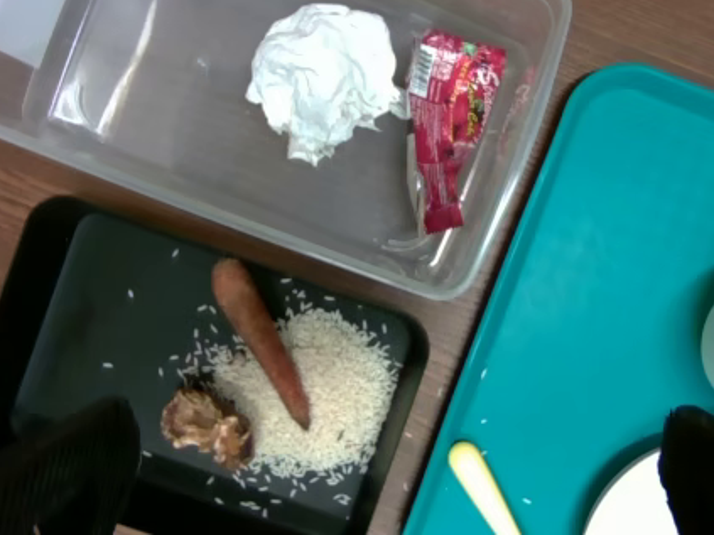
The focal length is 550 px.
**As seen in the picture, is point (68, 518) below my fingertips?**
yes

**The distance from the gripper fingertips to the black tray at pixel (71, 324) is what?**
about 37.0cm

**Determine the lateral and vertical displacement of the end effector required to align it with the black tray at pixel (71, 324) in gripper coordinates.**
23.2cm left, then 15.4cm down

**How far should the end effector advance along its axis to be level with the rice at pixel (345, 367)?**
about 23.3cm

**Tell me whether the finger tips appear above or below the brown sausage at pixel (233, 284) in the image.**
below

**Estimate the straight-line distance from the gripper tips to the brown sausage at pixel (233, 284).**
about 28.6cm

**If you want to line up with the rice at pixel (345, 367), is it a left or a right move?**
left

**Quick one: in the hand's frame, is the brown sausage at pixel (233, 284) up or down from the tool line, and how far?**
11.6cm down

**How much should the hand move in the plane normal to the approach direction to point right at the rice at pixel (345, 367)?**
4.0cm left, then 18.1cm down

